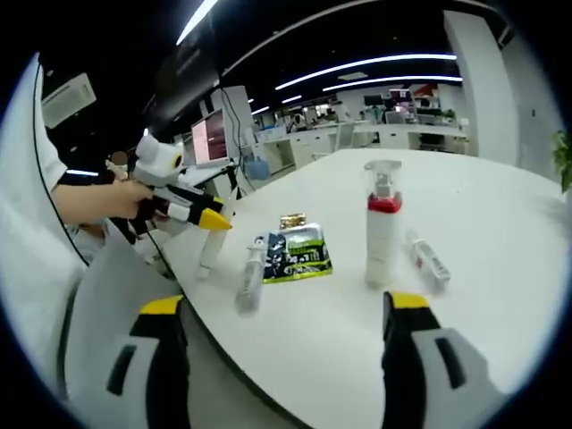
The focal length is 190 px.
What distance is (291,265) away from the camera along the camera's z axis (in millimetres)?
311

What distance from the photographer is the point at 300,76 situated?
13.658 ft

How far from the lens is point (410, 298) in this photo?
73 millimetres

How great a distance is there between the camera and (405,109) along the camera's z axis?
3.296m

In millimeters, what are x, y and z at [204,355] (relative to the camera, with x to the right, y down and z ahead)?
(-109, 193, 183)

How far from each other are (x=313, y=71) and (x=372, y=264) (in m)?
5.445

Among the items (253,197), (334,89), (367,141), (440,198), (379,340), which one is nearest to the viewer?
(379,340)

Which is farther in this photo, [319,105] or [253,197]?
[319,105]

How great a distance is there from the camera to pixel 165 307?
0.081 meters

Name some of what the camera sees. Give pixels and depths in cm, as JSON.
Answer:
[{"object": "dark green sachet", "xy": [298, 251], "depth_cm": 34.1}, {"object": "small tube", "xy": [430, 259], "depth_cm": 19.7}, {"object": "red collar", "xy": [384, 205], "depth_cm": 17.6}, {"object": "gold sachet", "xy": [293, 221], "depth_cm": 45.7}]

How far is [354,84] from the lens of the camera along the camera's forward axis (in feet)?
14.090

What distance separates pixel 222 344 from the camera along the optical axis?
7.68 inches

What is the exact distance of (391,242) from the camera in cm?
18.8

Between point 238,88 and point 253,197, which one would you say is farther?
point 238,88

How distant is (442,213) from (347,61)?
5072mm

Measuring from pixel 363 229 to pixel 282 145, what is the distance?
3794 millimetres

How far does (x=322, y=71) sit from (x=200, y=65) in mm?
4885

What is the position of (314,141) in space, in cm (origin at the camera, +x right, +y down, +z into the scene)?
(44.9, -108.3, 266.2)
